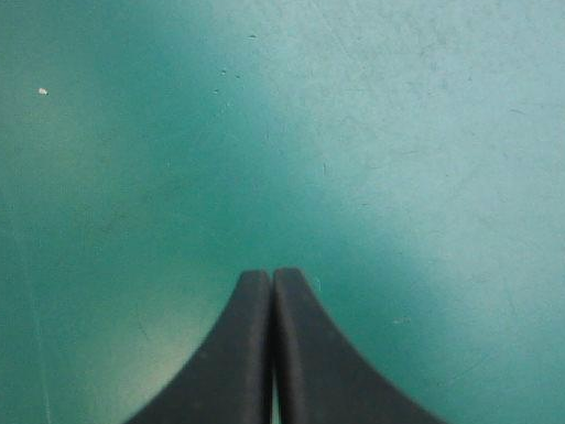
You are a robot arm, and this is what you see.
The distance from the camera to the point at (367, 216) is 32 cm.
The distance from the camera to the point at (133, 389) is 34 cm.
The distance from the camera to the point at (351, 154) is 32 cm.
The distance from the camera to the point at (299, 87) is 33 cm.
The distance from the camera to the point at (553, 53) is 31 cm.
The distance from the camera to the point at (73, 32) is 37 cm.
